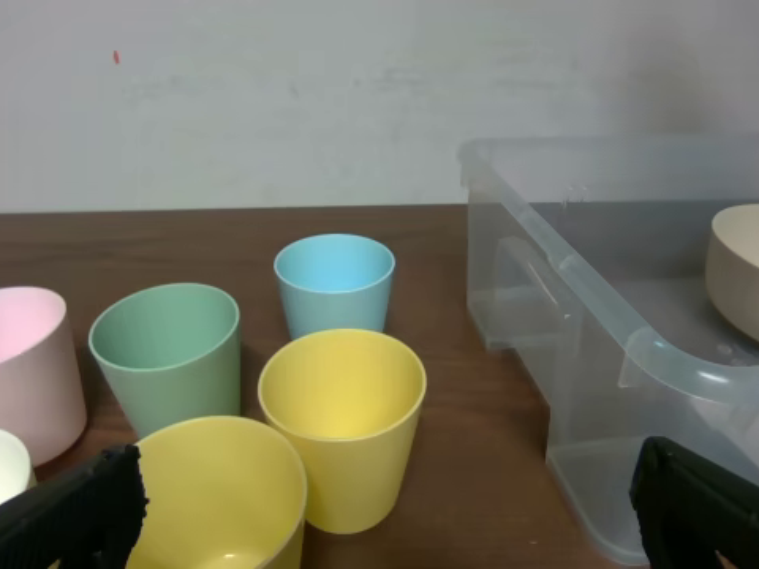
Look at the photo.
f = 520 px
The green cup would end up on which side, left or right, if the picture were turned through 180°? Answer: right
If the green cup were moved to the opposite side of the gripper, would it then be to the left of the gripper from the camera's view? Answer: no
